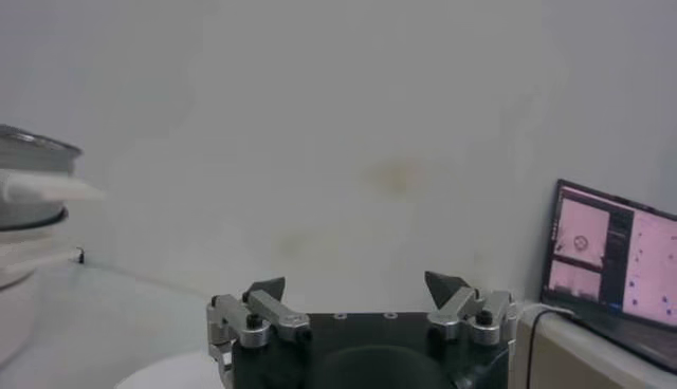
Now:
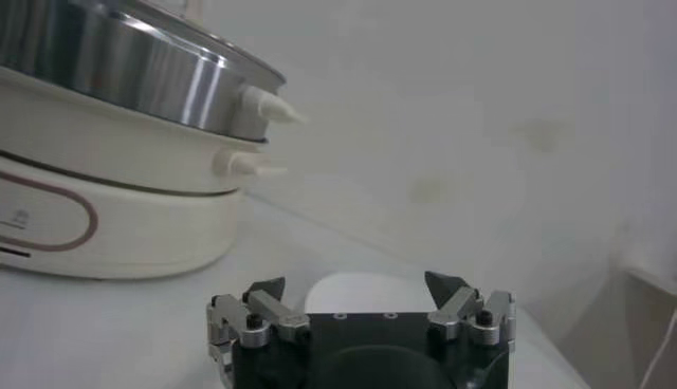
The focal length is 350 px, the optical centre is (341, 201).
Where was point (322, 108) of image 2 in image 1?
[175, 165]
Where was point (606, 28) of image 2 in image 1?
[433, 80]
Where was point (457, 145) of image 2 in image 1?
[318, 193]
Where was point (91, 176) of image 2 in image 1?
out of view
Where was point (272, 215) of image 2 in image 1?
[121, 288]
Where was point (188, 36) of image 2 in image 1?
out of view
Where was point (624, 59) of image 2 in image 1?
[452, 106]
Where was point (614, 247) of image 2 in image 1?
[471, 274]
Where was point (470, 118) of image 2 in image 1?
[326, 166]
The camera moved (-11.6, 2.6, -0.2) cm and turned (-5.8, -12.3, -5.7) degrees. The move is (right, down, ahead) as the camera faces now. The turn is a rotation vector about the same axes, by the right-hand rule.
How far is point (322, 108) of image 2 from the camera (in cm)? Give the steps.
In image 1: (175, 165)
Lens distortion: small
Corrected for the turn = (175, 165) rotated by (5.8, 12.3, 5.7) degrees = (263, 121)
Shift in x = 263 − 322 = -59 px
Pixels from centre = 263 − 341 = -78 px
Depth = (focal length × move right − pixels from centre × move ahead) / shift = (350 × (-11.6) − (-78) × (-0.2)) / (-59) = (-4060 − 15.6) / (-59) = -4075.6 / (-59) = 69.1 cm
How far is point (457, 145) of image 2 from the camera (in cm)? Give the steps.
In image 1: (318, 193)
Lens distortion: small
Corrected for the turn = (318, 193) rotated by (5.8, 12.3, 5.7) degrees = (396, 159)
Shift in x = 396 − 457 = -61 px
Pixels from centre = 396 − 341 = 55 px
Depth = (focal length × move right − pixels from centre × move ahead) / shift = (350 × (-11.6) − 55 × (-0.2)) / (-61) = (-4060 − (-11)) / (-61) = -4049 / (-61) = 66.4 cm
